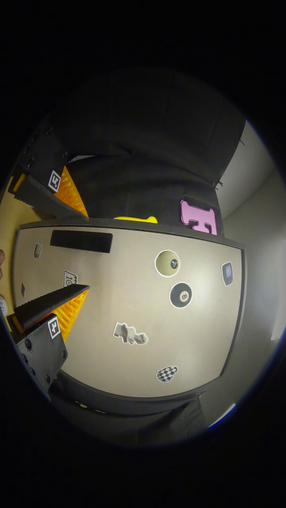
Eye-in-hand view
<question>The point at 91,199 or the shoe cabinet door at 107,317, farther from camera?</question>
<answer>the point at 91,199</answer>
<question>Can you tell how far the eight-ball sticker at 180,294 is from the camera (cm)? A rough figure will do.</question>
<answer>20 centimetres</answer>
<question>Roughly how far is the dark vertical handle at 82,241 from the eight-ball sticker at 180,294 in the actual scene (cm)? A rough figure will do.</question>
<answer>22 centimetres</answer>
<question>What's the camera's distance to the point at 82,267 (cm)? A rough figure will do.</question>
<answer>21 centimetres</answer>
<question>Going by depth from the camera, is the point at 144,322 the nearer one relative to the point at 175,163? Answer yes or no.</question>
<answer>yes</answer>
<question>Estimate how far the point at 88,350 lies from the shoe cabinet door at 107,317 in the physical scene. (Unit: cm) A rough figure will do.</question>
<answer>8 centimetres</answer>
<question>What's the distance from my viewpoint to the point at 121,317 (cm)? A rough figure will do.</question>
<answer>19 centimetres</answer>
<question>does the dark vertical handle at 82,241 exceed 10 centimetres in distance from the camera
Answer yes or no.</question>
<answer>yes</answer>
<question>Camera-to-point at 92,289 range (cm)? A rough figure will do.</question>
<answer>20 centimetres</answer>
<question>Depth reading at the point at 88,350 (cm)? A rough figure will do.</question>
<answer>18 centimetres</answer>
